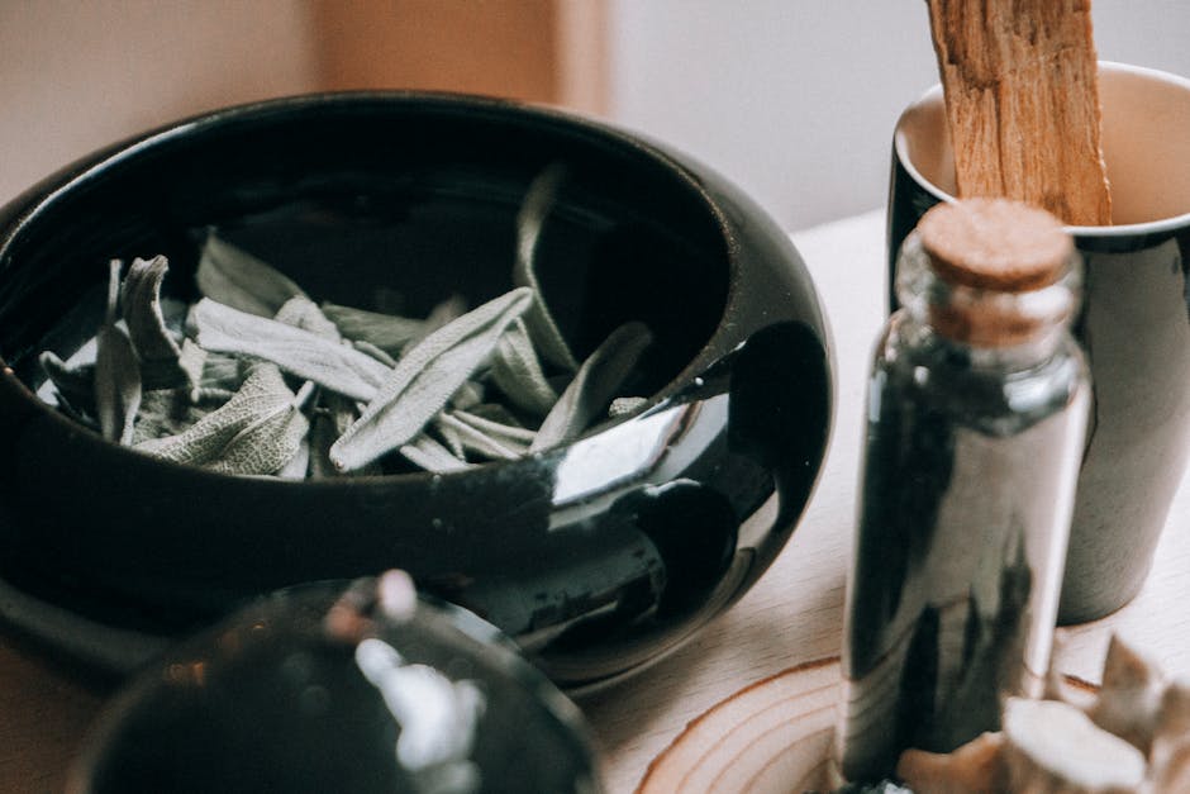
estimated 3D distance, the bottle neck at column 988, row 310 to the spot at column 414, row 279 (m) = 0.202
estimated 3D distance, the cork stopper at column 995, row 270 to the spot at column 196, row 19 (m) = 0.341
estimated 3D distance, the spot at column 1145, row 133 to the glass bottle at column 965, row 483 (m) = 0.133
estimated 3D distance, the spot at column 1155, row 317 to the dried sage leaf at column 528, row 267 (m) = 0.150
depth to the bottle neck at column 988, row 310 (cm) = 30.7
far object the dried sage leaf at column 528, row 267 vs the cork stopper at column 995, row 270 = dried sage leaf
